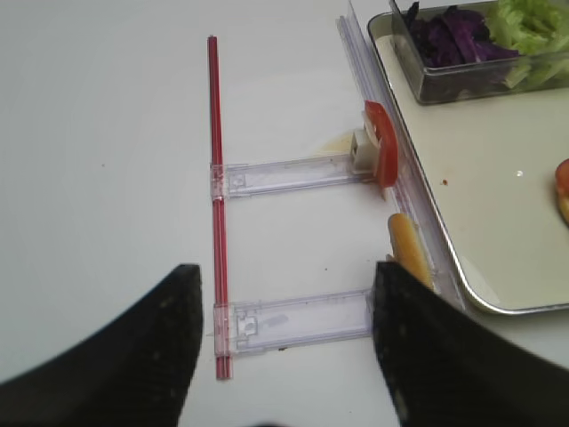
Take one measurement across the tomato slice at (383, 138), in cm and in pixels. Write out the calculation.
Physical size ≈ 7.5 cm
Opposite edges: (378, 103), (390, 186)
Size in the image = √((390 - 378)² + (186 - 103)²) = 84 px
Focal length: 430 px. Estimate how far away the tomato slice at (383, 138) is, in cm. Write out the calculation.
Distance from the camera = focal length · physical size / size in the image = 430 · 7.5 / 84 = 38.4 cm
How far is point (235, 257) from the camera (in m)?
0.370
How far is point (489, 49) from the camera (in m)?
0.447
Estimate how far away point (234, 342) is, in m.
0.330
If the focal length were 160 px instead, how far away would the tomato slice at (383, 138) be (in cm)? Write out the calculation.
Distance from the camera = focal length · physical size / size in the image = 160 · 7.5 / 84 = 14.3 cm
